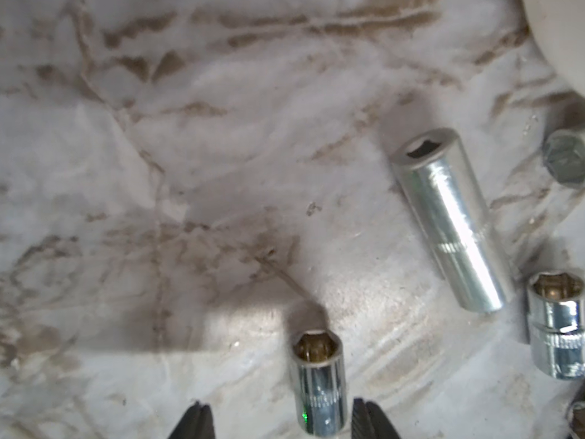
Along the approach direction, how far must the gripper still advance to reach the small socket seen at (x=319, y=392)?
The small socket seen at (x=319, y=392) is 11 mm ahead.
